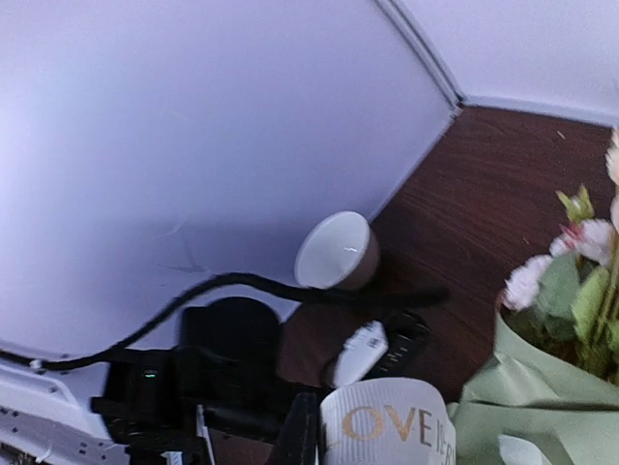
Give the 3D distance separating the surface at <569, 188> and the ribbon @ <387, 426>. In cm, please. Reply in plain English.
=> The vector from the surface at <569, 188> to the ribbon @ <387, 426> has a length of 34.9 centimeters.
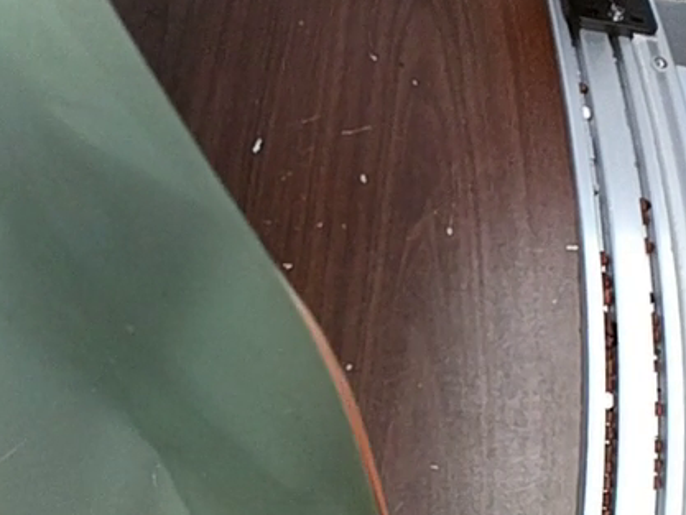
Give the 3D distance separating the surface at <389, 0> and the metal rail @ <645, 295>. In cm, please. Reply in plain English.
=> The vector from the surface at <389, 0> to the metal rail @ <645, 295> has a length of 25.0 centimeters.
